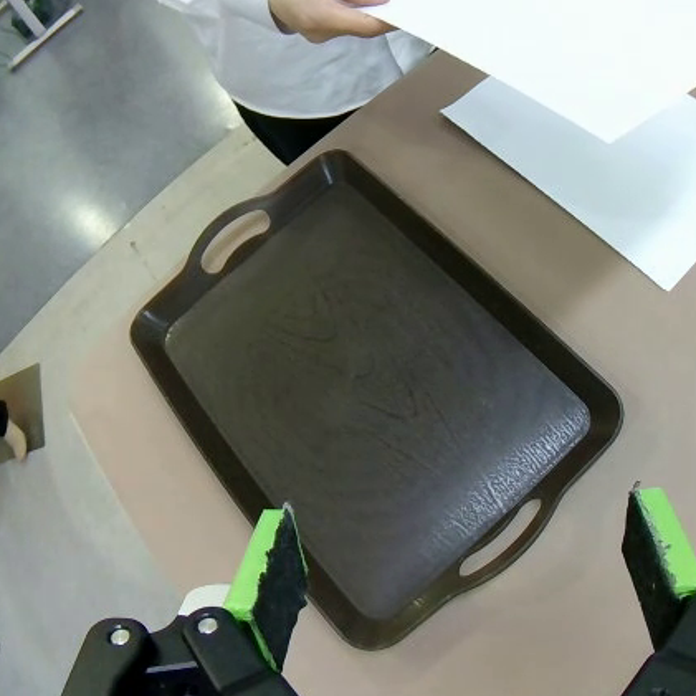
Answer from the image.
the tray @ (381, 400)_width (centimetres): 29.1
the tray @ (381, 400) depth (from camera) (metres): 0.509
